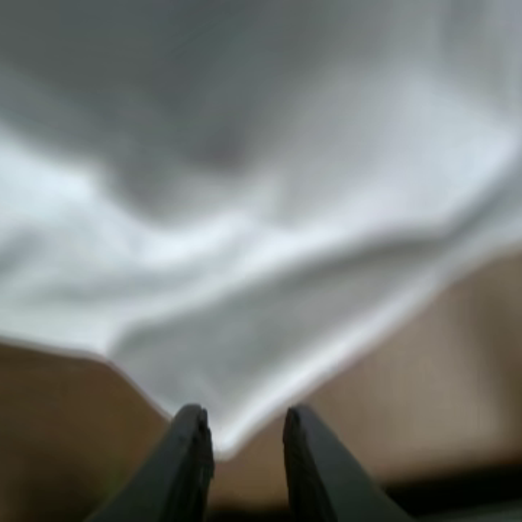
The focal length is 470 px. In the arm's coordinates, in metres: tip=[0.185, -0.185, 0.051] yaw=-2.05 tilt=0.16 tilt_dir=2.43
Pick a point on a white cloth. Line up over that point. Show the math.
White cloth: pixel (173, 187)
Going straight down, the gripper lands at: (254, 255)
Error right in the image ≈ -0.024 m
Error up in the image ≈ 0.022 m
Image right, in the arm's axes = (cos(yaw), sin(yaw)) = (cos(-2.05), sin(-2.05)) = (-0.461, -0.887)
Image up, in the arm's axes = (-sin(yaw), cos(yaw)) = (0.887, -0.461)
Move = error right × image right + error up × image up = -0.024 × (-0.461, -0.887) + 0.022 × (0.887, -0.461) = (0.031, 0.011) m
New position = tip + move = (0.185, -0.185) + (0.031, 0.011) = (0.216, -0.174) m
Length of the move = √(0.031² + 0.011²) = 0.033 m
Lined up before the move (within 0.02 m)? 0.033 ≥ 0.02, so no
